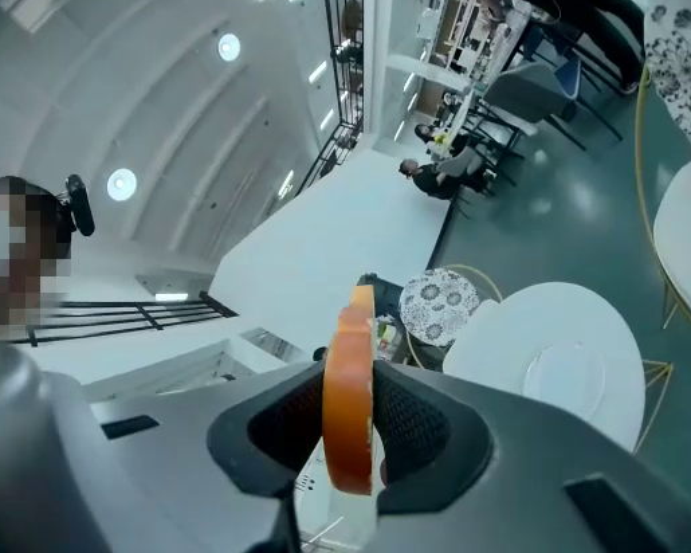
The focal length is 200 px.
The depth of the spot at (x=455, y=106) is 3.93 metres.
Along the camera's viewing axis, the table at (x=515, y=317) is 0.38 metres out.
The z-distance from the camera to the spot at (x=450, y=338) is 0.95 metres.
